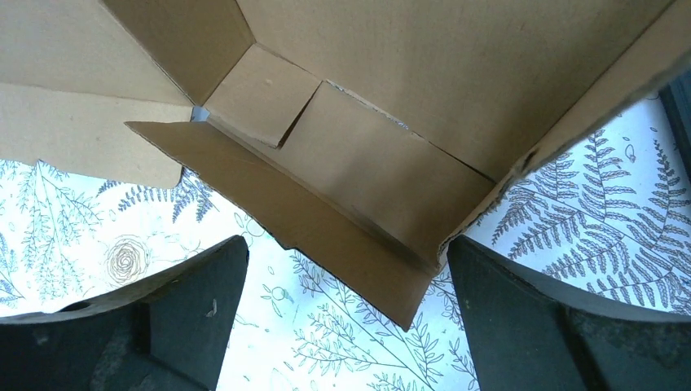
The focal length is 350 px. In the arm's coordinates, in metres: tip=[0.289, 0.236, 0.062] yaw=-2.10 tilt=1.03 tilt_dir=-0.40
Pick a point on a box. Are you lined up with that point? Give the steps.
Box: at (389, 105)
Spot straight below the gripper: (362, 244)
Offset right in the image ≈ 0.015 m
Offset up in the image ≈ 0.077 m
Image right, in the arm's axes = (cos(yaw), sin(yaw)) = (cos(-2.10), sin(-2.10)) = (-0.505, -0.863)
Image up, in the arm's axes = (-sin(yaw), cos(yaw)) = (0.863, -0.505)
Move = offset right · image right + offset up · image up = 0.015 · (-0.505, -0.863) + 0.077 · (0.863, -0.505) = (0.059, -0.052) m
Target = tip + move = (0.289, 0.236) + (0.059, -0.052) = (0.348, 0.184) m
Length of the move = √(0.059² + (-0.052)²) = 0.079 m
Lined up (within 0.02 m)? 0.079 ≥ 0.02, so no
